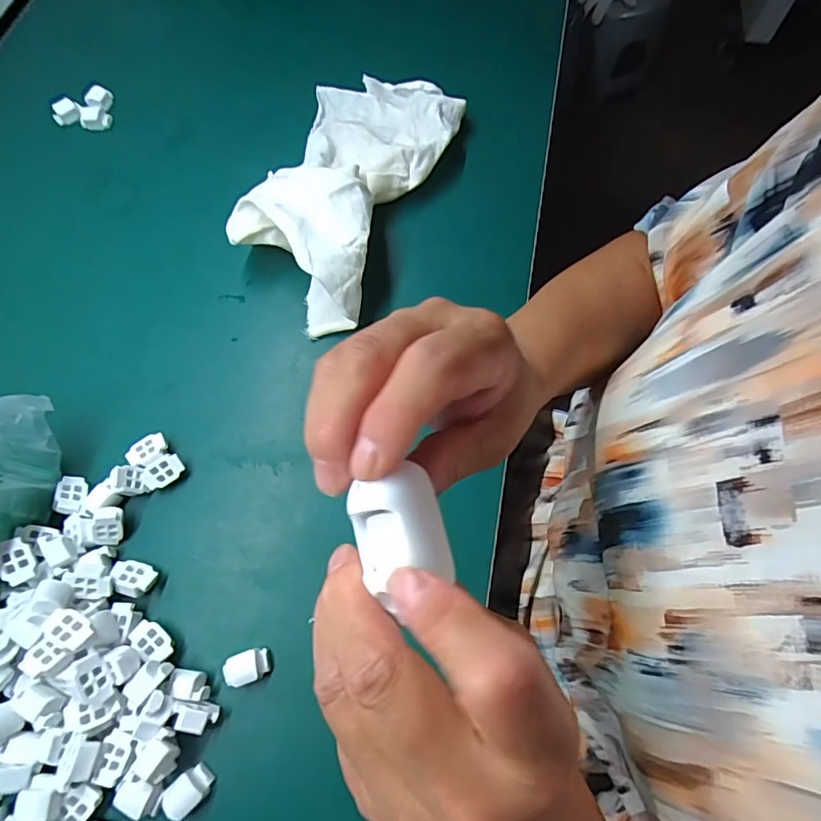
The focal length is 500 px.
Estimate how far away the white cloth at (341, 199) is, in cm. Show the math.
Edge pixels: (439, 86), (308, 336)
Real span ≈ 24.0 cm
Span in pixels = sqrt((439 - 308)^2 + (336 - 86)^2) = 282 px
Distance from the camera = focal length * real span / span in pixels = 500 * 24.0 / 282 = 42.6 cm
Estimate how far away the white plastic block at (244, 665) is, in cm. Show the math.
Edge pixels: (222, 676), (271, 660)
Real span ≈ 3.2 cm
Span in pixels = sqrt((271 - 222)^2 + (676 - 660)^2) = 52 px
Distance from the camera = focal length * real span / span in pixels = 500 * 3.2 / 52 = 30.8 cm
